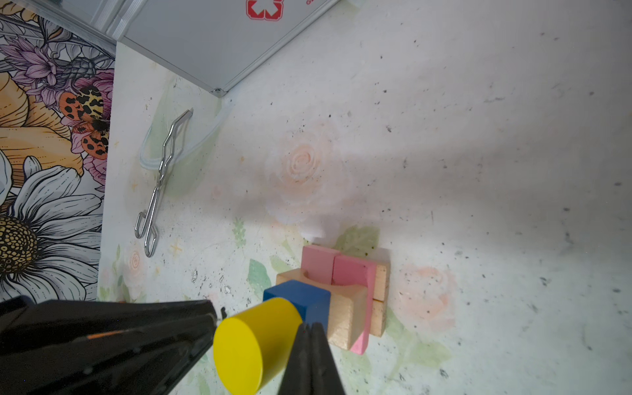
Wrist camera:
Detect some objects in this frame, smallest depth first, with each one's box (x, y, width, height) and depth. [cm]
- blue block: [263, 280, 68, 53], 11.7 cm
- natural wood block: [276, 269, 92, 81], 13.0 cm
- pink block: [332, 255, 44, 100], 16.2 cm
- natural wood block: [373, 262, 17, 40], 16.4 cm
- natural wood block: [370, 300, 16, 37], 16.4 cm
- pink block: [301, 245, 40, 40], 17.5 cm
- gray metal case: [114, 0, 223, 96], 22.5 cm
- metal tongs: [135, 108, 58, 149], 38.2 cm

